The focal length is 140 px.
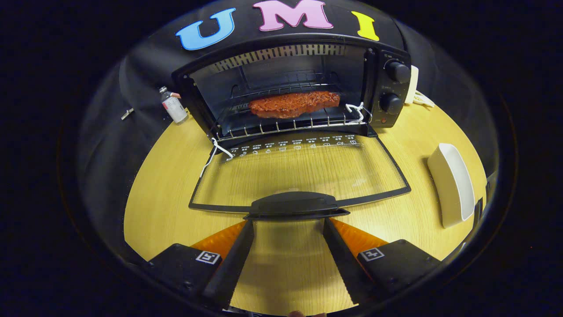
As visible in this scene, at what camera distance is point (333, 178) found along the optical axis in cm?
18.3

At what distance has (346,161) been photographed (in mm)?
195

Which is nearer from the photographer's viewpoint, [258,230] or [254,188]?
[258,230]

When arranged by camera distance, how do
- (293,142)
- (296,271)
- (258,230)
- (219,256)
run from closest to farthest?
(219,256) → (296,271) → (258,230) → (293,142)

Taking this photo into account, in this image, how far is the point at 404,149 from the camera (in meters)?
0.187

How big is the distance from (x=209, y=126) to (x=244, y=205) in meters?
0.150

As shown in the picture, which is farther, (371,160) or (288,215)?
(371,160)

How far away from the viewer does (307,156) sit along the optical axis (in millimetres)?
213

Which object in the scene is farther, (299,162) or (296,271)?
(299,162)

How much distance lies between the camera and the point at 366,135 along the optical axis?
0.705ft

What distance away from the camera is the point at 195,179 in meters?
0.223

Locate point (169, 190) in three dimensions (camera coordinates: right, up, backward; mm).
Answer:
(-240, -62, -220)

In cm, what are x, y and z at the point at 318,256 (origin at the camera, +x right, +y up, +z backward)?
(3.5, -11.4, -12.3)

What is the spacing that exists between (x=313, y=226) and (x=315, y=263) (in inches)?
2.00

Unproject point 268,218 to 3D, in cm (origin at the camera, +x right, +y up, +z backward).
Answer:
(-1.9, -6.8, -14.9)

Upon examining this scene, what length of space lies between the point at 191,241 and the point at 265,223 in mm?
122

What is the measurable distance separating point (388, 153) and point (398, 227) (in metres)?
0.132

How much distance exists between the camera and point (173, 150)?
314 mm

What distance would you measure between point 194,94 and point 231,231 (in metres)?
0.201

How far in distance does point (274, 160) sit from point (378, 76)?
0.204 metres

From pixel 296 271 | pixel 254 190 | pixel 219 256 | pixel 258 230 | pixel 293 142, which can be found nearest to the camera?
pixel 219 256

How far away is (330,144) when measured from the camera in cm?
22.1

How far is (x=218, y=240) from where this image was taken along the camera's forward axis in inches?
3.74
